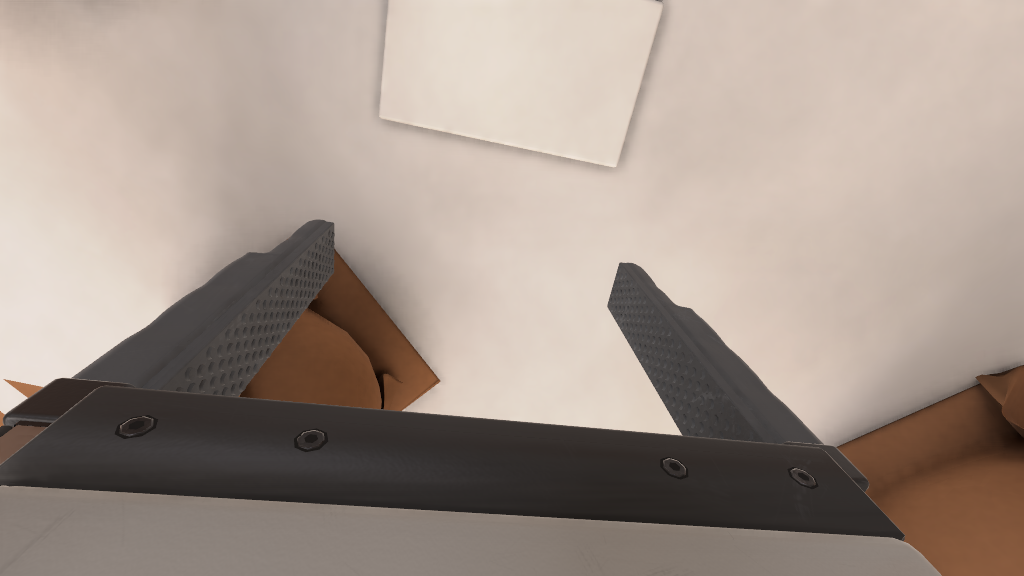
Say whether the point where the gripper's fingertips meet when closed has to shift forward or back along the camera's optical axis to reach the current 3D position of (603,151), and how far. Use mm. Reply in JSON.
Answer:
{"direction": "forward", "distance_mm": 35}

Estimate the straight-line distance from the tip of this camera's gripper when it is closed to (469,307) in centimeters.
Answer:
7.9

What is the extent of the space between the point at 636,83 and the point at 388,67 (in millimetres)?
125

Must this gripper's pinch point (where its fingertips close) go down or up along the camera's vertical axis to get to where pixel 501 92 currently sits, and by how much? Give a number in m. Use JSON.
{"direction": "up", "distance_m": 0.090}

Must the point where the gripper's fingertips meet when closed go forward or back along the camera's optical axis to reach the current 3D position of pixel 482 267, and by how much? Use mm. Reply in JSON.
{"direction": "forward", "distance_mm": 64}

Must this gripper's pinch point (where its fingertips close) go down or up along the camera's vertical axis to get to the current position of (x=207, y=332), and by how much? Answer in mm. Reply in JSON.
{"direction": "down", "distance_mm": 20}

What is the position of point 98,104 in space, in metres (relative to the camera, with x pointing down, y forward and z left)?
(-0.092, 0.225, 0.208)

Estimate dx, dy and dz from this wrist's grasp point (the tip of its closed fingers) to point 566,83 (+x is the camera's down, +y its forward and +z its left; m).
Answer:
(-0.094, 0.021, -0.043)

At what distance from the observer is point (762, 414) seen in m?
0.113

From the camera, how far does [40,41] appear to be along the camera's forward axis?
213 millimetres

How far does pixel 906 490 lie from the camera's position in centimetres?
31.2

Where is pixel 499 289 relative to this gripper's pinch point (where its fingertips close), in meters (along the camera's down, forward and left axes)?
(0.011, 0.071, -0.007)

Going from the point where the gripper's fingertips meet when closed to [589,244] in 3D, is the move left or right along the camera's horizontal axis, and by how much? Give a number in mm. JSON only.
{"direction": "right", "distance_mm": 62}

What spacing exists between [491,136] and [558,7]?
0.067 meters

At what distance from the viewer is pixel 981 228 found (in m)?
0.279

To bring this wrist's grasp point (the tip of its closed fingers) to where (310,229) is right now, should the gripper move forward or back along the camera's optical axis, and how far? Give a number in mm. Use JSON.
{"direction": "back", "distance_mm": 29}

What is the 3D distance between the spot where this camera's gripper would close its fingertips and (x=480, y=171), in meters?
0.069

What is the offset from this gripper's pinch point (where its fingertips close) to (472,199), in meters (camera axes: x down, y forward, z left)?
(-0.040, 0.047, 0.007)

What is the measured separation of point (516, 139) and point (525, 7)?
0.197ft

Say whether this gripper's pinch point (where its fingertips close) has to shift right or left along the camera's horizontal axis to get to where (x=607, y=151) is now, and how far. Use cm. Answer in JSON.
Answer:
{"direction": "right", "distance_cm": 6.7}
